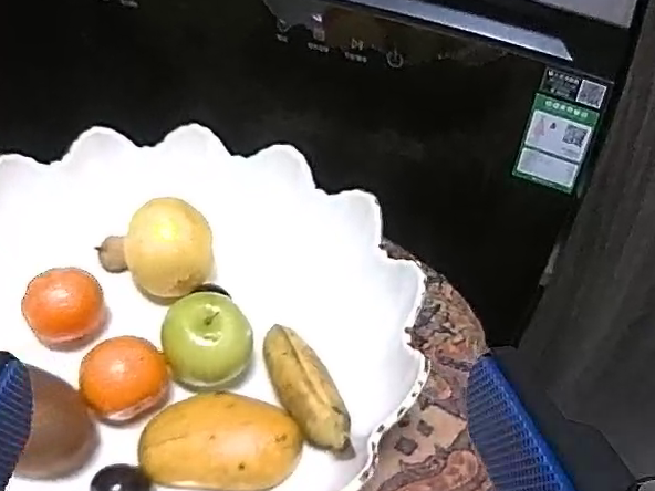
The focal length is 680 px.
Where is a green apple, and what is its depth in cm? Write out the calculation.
Pixel: (206, 341)
Edge pixels: (165, 358), (250, 324)
Apparent size = √((250 − 165)² + (358 − 324)²) = 92 px
Real size ≈ 4.6 cm
Distance = focal length × real size / apparent size = 680 × 4.6 / 92 = 34.0 cm
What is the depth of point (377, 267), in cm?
36.5
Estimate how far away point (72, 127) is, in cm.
64.4
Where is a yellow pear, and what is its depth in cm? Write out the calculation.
Pixel: (169, 249)
Edge pixels: (127, 269), (210, 225)
Apparent size = √((210 − 127)² + (269 − 225)²) = 94 px
Real size ≈ 5.5 cm
Distance = focal length × real size / apparent size = 680 × 5.5 / 94 = 39.8 cm
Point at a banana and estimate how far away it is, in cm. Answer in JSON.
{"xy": [308, 387], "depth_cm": 31.0}
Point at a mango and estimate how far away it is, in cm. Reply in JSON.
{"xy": [222, 442], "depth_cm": 29.1}
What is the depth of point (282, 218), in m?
0.41
